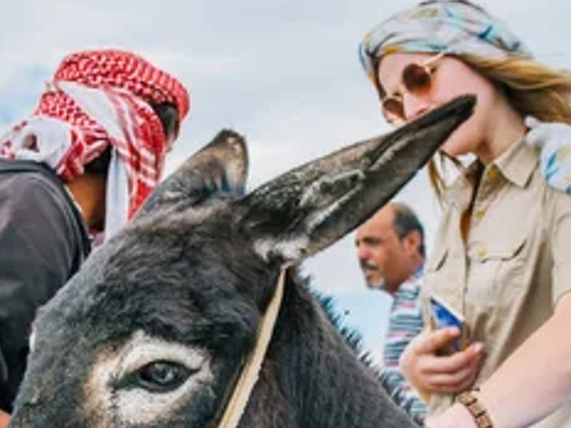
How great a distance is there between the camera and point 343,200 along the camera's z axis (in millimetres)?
2306

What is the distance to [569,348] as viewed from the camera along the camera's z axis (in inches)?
119

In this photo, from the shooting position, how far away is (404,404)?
2.73 m

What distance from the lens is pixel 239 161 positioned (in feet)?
9.16

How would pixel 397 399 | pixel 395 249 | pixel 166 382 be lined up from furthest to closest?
pixel 395 249, pixel 397 399, pixel 166 382

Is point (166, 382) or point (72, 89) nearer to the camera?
point (166, 382)

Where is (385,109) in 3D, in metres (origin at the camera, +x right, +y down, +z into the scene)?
(0.35, -0.37, 3.84)

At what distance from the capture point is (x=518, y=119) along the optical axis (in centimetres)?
379

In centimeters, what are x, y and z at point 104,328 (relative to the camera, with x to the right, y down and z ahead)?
(-38, 24, 216)

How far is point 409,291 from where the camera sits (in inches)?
245

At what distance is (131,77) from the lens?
11.3ft

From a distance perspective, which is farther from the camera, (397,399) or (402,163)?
(397,399)

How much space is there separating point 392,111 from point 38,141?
4.35 ft

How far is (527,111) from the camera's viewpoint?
12.5ft

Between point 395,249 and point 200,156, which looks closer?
point 200,156

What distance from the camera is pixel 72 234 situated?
2946mm

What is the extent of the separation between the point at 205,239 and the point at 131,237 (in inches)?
7.0

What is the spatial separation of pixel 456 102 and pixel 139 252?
0.74m

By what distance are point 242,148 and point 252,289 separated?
62 centimetres

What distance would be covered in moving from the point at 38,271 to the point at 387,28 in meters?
1.60

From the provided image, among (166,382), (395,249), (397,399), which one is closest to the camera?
(166,382)

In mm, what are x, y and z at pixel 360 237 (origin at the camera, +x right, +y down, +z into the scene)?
(541, 179, 7791)

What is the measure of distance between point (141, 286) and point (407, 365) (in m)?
1.63
